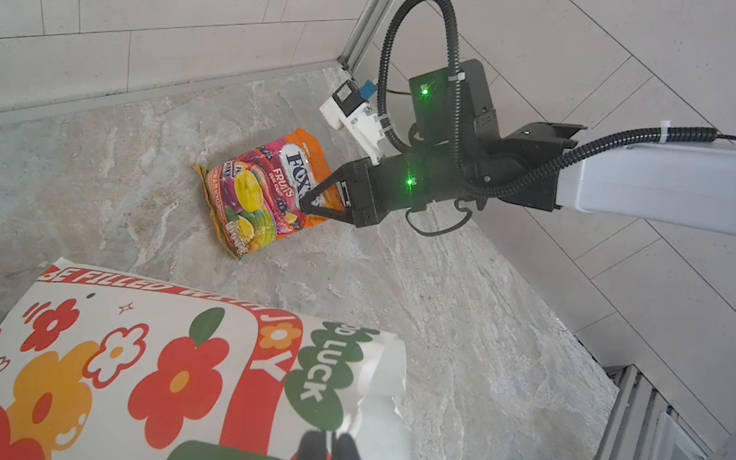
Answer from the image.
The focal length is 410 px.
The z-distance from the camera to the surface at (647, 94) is 615 mm.
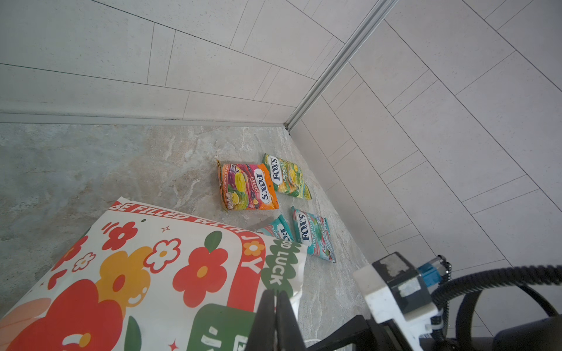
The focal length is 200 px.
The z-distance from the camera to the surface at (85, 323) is 152 mm.
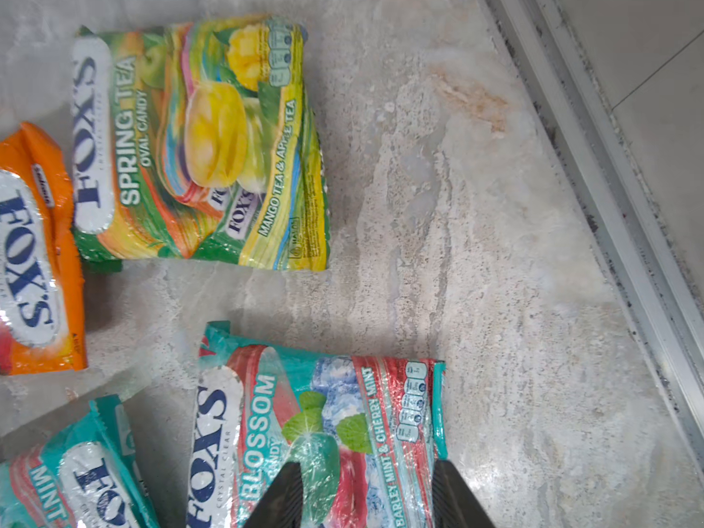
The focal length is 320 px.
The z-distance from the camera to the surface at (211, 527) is 170 mm.
